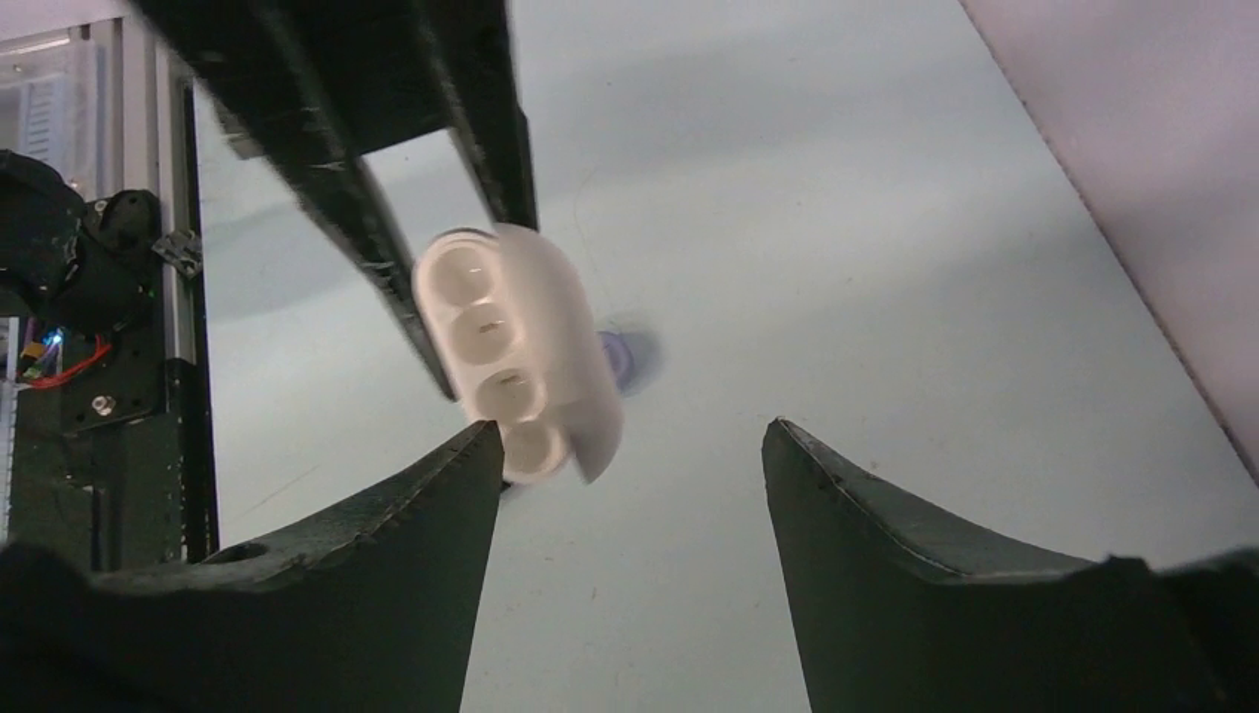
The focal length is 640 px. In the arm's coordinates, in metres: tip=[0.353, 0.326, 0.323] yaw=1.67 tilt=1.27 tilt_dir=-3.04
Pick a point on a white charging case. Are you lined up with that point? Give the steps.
White charging case: at (501, 296)
Going straight down, the gripper lands at: (632, 433)
Offset right in the image ≈ -0.030 m
Offset up in the image ≈ 0.028 m
Image right, in the arm's axes = (cos(yaw), sin(yaw)) = (cos(1.67), sin(1.67)) = (-0.099, 0.995)
Image up, in the arm's axes = (-sin(yaw), cos(yaw)) = (-0.995, -0.099)
Move = offset right × image right + offset up × image up = -0.030 × (-0.099, 0.995) + 0.028 × (-0.995, -0.099) = (-0.025, -0.033) m
New position = tip + move = (0.353, 0.326) + (-0.025, -0.033) = (0.328, 0.293) m
Distance to move = √((-0.025)² + (-0.033)²) = 0.041 m
Lined up (within 0.02 m)? 0.041 ≥ 0.02, so no
